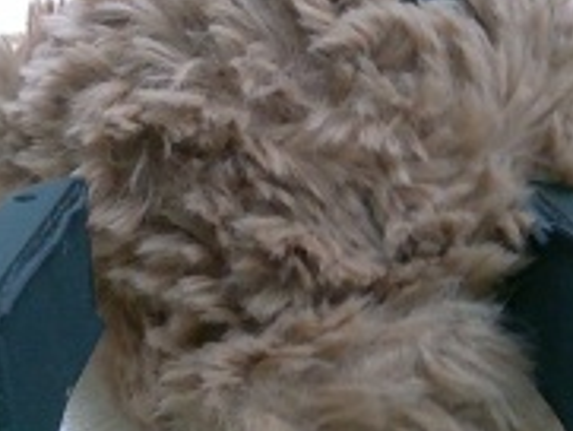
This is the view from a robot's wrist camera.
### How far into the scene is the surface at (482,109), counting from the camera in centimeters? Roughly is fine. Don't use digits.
Ten centimetres.

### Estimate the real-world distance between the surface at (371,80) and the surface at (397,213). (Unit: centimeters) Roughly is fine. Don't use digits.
Two centimetres.

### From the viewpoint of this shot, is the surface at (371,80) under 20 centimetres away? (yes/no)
Yes.

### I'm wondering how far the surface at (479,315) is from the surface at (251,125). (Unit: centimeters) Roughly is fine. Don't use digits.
Four centimetres.

